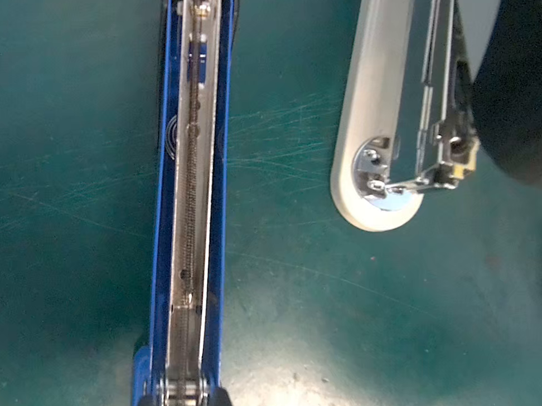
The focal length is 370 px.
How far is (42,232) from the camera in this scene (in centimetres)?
12.9

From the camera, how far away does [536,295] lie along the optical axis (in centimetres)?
19.6

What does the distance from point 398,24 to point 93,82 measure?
0.127 metres

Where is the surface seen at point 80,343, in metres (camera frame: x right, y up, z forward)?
(-0.074, -0.051, 0.133)

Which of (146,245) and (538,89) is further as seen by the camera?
(146,245)

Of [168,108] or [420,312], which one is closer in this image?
[168,108]

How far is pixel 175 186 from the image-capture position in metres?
0.122

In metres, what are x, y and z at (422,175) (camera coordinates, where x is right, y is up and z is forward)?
(0.047, 0.008, 0.138)

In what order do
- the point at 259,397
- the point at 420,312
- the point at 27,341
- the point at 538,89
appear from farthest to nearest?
the point at 420,312, the point at 259,397, the point at 27,341, the point at 538,89

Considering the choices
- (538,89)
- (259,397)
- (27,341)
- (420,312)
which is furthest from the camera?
(420,312)

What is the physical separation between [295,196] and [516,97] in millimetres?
79

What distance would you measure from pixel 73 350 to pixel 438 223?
0.159 meters

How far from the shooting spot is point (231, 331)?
0.152m

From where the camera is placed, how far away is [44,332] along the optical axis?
0.421 ft

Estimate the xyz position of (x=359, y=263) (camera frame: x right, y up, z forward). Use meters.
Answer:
(0.034, -0.023, 0.171)

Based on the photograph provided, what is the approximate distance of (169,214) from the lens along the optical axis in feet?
0.416

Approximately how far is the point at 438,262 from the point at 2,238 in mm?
180

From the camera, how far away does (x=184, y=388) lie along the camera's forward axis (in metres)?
0.119

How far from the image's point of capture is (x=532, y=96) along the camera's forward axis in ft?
0.322

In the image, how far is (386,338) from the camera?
17.3 centimetres

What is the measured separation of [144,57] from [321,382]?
0.143 meters

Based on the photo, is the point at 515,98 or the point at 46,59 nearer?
the point at 515,98

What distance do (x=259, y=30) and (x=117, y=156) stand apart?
0.078 m
